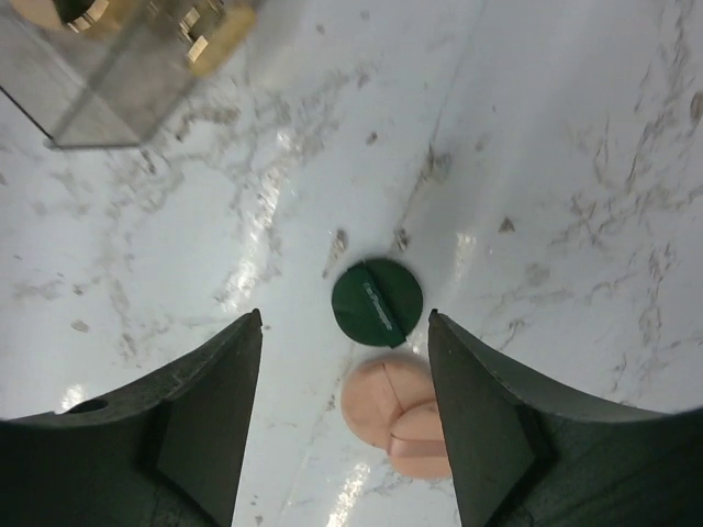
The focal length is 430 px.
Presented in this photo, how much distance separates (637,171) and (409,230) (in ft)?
0.382

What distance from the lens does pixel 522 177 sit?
0.220 meters

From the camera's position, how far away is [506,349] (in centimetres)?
24.4

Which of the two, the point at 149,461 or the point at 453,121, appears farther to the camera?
the point at 453,121

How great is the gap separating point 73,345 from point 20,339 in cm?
4.0

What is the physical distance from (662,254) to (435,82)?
0.481 feet

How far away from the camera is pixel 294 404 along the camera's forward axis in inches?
10.73

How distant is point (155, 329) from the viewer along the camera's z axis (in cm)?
27.3

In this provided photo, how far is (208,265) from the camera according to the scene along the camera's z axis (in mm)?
257

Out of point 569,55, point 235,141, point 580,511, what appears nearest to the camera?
point 580,511

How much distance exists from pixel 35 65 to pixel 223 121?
0.114 m

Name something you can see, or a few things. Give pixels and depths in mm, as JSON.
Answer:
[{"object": "peach-pink compact", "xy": [397, 424], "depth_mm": 239}]

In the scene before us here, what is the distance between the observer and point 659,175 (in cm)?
21.1

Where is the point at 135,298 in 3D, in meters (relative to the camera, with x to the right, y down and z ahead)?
(-0.135, 0.021, 0.270)

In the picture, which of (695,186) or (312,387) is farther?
(312,387)

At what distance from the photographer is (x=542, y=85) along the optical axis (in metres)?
0.208

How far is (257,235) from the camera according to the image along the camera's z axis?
0.813 feet

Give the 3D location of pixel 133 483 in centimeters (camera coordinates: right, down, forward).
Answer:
(-3.2, 3.2, 6.3)
